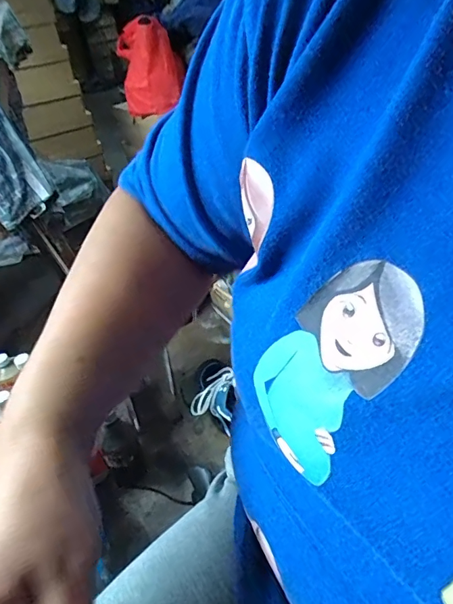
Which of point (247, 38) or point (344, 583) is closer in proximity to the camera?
point (344, 583)

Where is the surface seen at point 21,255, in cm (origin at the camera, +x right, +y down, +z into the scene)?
(-73.5, -16.6, 159.8)

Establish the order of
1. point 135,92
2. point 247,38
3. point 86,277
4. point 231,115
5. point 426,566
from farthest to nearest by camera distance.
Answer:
1. point 135,92
2. point 86,277
3. point 231,115
4. point 247,38
5. point 426,566

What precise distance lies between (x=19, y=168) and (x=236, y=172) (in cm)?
82.3

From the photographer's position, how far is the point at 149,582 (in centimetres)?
29.4

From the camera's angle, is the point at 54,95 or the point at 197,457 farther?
the point at 54,95

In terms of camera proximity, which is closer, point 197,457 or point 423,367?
point 423,367

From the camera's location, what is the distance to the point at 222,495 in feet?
1.13

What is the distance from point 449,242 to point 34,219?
1001 millimetres

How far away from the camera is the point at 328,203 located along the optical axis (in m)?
0.18

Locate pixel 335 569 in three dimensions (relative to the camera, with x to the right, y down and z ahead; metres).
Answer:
(0.043, 0.107, 0.178)

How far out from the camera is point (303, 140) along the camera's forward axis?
184 millimetres

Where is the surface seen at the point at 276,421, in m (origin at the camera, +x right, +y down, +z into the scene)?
(0.020, 0.049, 0.183)

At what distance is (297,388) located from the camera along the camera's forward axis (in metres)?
0.17

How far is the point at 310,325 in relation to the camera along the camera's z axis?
0.17 metres

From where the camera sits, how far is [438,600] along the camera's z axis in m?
0.14

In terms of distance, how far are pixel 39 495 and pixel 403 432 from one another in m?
0.16

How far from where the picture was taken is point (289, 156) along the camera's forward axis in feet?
0.62

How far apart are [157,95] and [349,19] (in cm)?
97.5

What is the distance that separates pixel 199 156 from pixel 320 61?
0.10 meters

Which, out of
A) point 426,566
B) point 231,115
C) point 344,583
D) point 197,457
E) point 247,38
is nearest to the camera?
point 426,566

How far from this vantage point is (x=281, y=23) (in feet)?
0.60

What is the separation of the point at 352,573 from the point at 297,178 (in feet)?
0.52
